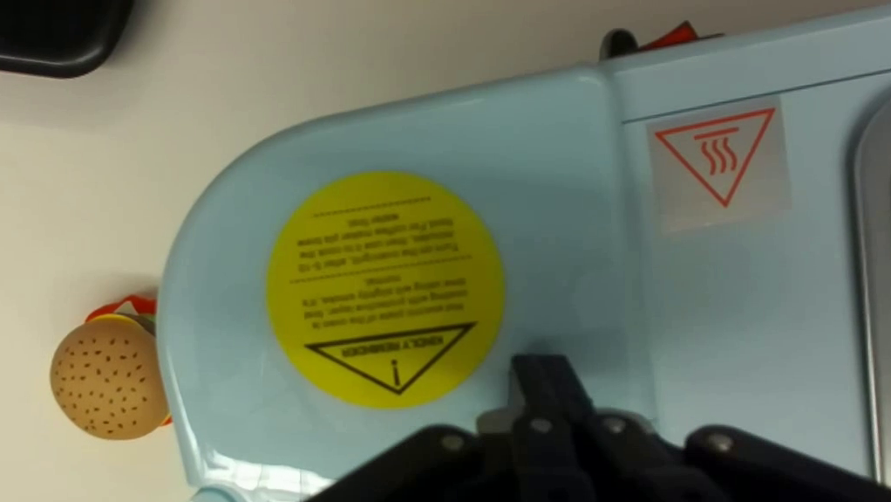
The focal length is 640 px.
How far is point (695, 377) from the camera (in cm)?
17.7
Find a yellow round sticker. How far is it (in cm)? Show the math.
Position in the image: (386, 282)
Endpoints: (267, 290), (503, 290)
Apparent size = 503 - 267 = 236 px
Real size ≈ 6.4 cm
Distance from the camera = focal length · real size / apparent size = 640 · 6.4 / 236 = 17.4 cm
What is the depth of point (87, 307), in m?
0.385
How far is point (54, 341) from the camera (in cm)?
39.0
